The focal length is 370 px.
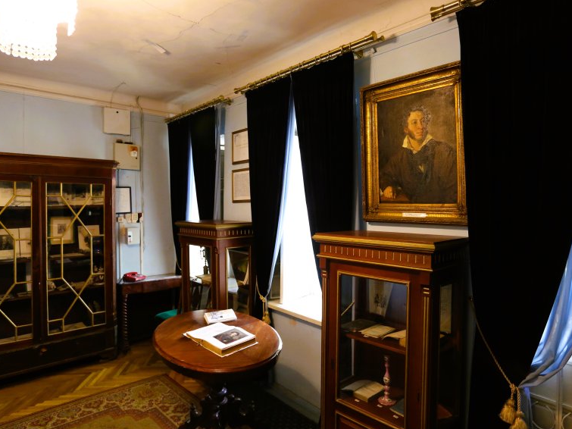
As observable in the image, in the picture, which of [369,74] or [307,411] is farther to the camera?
[307,411]

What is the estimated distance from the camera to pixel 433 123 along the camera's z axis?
1.87 m

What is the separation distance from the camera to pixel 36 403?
114 inches

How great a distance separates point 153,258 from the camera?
432 centimetres

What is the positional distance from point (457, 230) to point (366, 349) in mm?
779

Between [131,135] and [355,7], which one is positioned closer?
[355,7]

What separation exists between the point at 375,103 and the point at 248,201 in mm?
1499

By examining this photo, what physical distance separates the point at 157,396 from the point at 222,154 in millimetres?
2124

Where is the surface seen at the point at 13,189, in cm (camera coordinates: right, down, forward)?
(-225, -21, 318)

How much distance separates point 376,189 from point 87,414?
2.54 metres

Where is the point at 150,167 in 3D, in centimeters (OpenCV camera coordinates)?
(-154, -54, 429)

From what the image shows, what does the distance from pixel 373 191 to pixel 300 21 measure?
1.18 meters

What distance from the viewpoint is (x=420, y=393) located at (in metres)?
1.58

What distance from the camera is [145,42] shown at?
271 centimetres

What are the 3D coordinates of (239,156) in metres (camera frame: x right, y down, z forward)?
(-0.42, -0.52, 3.33)

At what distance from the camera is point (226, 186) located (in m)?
3.53

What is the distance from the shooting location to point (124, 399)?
2.89 m

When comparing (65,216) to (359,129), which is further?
(65,216)

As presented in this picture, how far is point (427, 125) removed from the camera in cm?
189

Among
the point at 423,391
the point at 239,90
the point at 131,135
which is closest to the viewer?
the point at 423,391

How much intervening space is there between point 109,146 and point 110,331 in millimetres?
1892

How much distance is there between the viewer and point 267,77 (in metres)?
2.75

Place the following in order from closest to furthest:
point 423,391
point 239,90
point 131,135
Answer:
point 423,391
point 239,90
point 131,135
